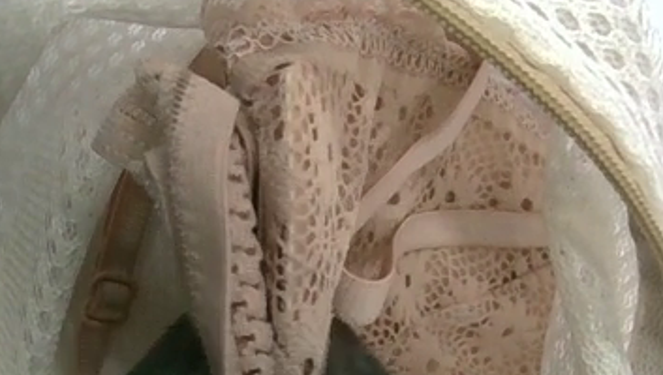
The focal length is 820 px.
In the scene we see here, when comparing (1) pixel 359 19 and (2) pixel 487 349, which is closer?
(1) pixel 359 19

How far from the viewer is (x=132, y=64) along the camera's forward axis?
0.12 m

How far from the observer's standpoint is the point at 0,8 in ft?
0.40

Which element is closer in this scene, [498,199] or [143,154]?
[143,154]

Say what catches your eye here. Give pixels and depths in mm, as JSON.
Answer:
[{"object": "laundry bag", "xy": [596, 64], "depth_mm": 105}, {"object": "bra", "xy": [370, 212], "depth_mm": 123}]

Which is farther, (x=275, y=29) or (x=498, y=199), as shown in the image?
(x=498, y=199)

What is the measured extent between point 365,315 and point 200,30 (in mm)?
50

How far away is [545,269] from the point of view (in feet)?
0.47

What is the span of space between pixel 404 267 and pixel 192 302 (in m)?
0.04

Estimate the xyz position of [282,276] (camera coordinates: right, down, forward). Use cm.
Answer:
(-0.6, 1.1, 10.3)

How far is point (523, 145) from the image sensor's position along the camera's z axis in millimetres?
135

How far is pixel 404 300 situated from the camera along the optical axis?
5.24 inches

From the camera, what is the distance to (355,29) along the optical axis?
116 mm

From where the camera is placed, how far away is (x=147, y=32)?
120 millimetres

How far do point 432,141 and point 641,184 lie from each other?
32 mm

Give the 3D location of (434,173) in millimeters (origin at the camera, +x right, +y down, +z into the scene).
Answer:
(16, -2, 130)

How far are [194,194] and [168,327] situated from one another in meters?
0.04

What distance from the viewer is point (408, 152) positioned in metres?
0.12
